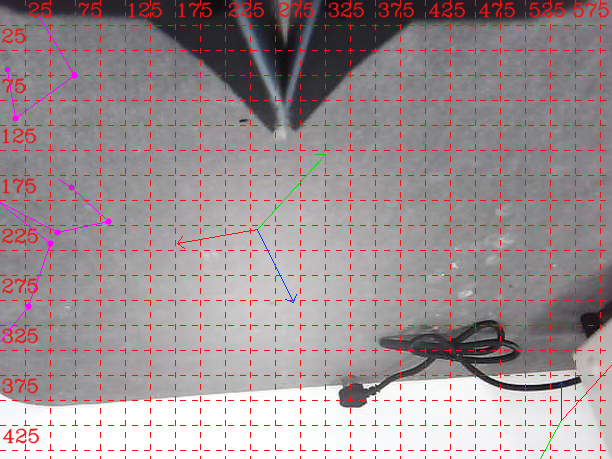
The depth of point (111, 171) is 31.2cm.
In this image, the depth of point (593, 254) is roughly 44.6cm.
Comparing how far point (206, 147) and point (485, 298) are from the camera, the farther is point (485, 298).
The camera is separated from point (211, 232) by 37.8cm.
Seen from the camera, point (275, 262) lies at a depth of 42.2cm.
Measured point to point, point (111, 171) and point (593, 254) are 38.8cm apart.
